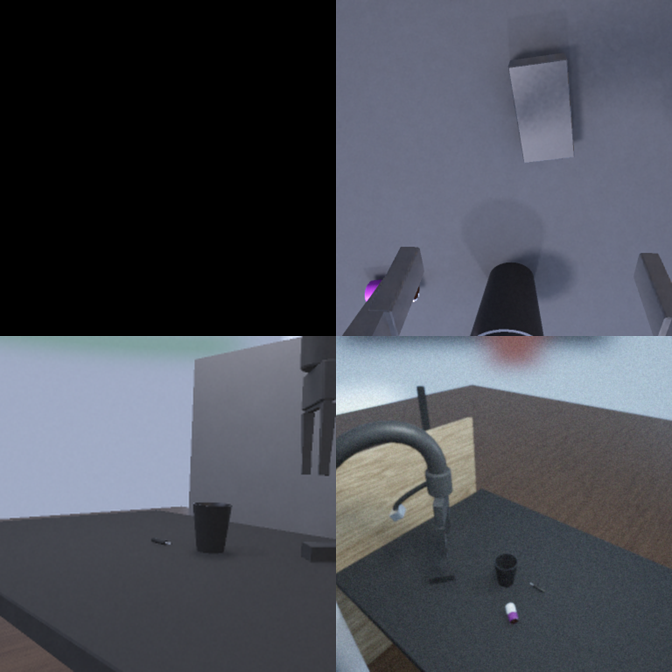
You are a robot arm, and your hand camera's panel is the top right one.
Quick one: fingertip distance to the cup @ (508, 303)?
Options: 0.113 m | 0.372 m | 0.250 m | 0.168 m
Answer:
0.168 m
